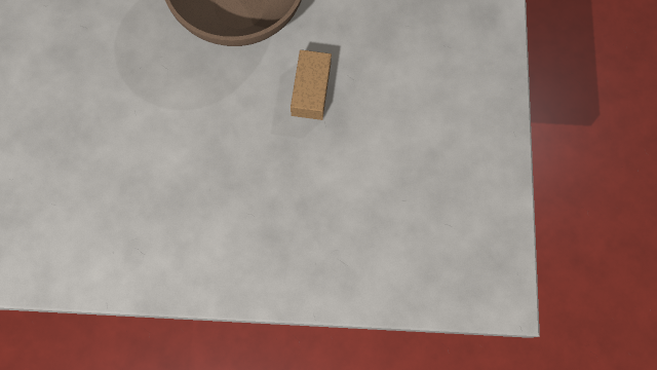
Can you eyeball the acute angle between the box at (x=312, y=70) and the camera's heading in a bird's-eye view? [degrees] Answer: 4 degrees.
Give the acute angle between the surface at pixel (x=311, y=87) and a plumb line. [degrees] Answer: 90 degrees.
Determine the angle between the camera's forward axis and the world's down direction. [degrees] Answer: 16 degrees.
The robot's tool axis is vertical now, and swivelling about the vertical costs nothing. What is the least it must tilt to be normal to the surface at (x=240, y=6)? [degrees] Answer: 0 degrees.
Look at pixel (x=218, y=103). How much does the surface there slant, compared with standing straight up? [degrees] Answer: 90 degrees.
